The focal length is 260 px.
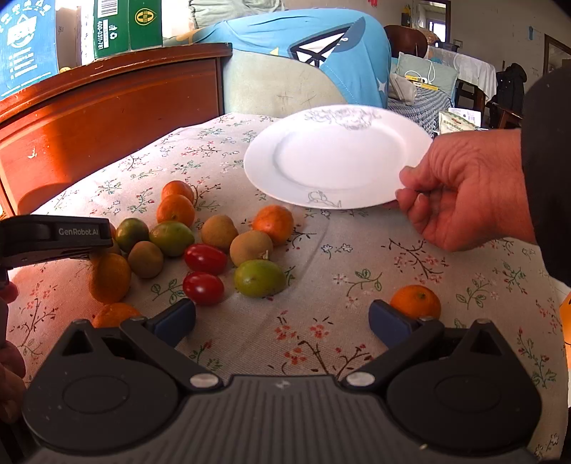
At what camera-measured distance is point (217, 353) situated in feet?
0.431

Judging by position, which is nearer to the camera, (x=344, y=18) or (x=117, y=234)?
(x=117, y=234)

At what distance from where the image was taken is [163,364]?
6.0cm

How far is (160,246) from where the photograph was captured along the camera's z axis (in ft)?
0.593

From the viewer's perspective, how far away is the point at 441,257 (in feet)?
0.624

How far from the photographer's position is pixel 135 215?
237mm

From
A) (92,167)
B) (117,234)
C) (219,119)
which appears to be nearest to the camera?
(117,234)

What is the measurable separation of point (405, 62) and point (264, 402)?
6.639ft

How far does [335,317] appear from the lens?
0.151 meters

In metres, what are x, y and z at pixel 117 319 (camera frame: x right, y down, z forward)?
(-0.085, 0.041, 0.114)

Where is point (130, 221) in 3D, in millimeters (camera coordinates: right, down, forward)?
(-118, -15, 185)

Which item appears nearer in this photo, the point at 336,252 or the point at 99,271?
the point at 99,271

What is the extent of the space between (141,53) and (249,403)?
0.448 metres

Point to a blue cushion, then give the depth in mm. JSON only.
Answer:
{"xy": [321, 46], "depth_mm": 329}

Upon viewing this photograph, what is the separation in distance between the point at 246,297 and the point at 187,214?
0.089 metres

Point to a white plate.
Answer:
[335,157]

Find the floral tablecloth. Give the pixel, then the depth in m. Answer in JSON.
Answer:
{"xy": [321, 271], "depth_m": 0.182}

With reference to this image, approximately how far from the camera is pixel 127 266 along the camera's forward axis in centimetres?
15.5

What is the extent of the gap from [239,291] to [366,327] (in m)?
0.079

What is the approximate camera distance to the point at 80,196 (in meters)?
0.274
